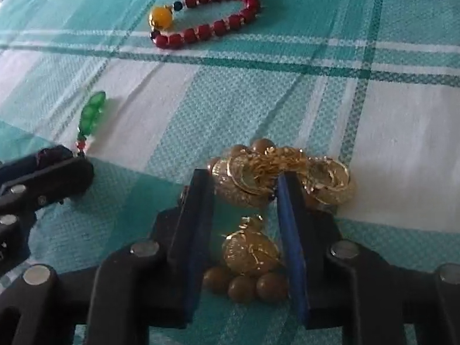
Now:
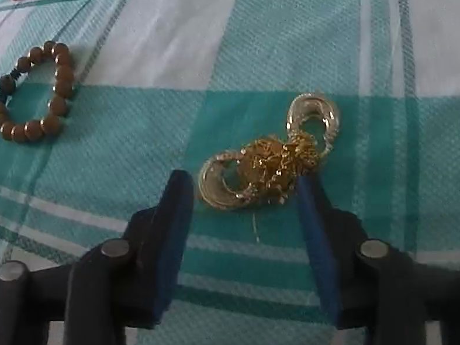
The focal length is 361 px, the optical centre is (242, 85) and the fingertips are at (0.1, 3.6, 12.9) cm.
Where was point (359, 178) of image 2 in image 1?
out of view
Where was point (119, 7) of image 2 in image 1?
[358, 98]
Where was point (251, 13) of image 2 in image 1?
out of view
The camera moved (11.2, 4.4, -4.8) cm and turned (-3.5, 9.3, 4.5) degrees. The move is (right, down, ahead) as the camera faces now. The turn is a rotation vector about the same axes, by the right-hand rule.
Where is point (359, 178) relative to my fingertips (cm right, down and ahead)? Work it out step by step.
Same point in image 1: out of view, so can't triangulate
Depth ~ 13.5 cm
Right of the camera ~ 4.6 cm
Down from the camera ~ 3.7 cm
From the fingertips = (right, down, depth) - fingertips = (4.6, 3.7, 13.5) - (0.1, 3.6, 12.9) = (4.5, 0.1, 0.6) cm
Between the fingers? maybe
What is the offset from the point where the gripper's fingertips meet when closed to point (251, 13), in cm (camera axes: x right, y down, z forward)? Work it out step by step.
Same point in image 1: out of view, so can't triangulate
Depth ~ 20.1 cm
Right of the camera = (x - centre x) * depth / focal length = (251 - 242) * 20.1 / 361 = 0.5 cm
Down from the camera = (y - centre y) * depth / focal length = (13 - 85) * 20.1 / 361 = -4.0 cm
From the fingertips = (right, down, depth) - fingertips = (0.5, -4.0, 20.1) - (0.1, 3.6, 12.9) = (0.4, -7.6, 7.2) cm
Between the fingers? no
